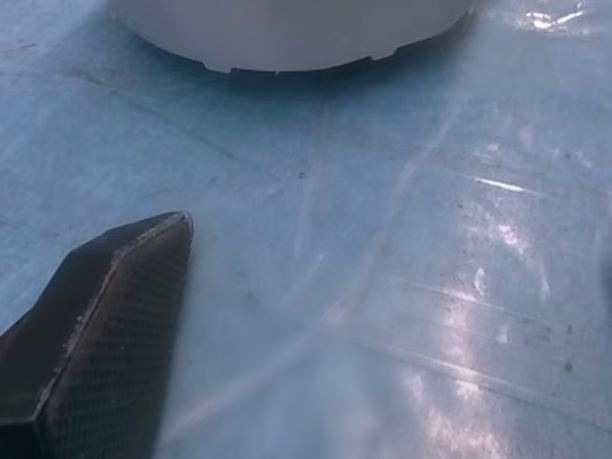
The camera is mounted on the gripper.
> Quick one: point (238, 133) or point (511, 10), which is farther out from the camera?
point (511, 10)
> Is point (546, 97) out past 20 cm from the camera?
no
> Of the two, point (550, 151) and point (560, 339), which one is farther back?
point (550, 151)
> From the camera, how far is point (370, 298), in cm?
10.5
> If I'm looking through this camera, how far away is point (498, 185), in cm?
12.0
